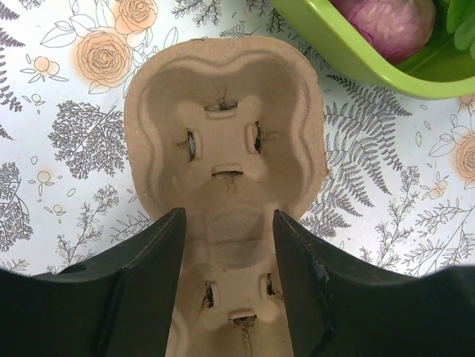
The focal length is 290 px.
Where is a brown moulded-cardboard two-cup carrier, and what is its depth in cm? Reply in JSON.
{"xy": [225, 113], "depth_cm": 19.2}
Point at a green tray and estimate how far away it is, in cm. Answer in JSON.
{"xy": [439, 72], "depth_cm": 18.3}
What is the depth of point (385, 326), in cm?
4.8
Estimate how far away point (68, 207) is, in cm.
22.1
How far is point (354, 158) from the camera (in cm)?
23.7
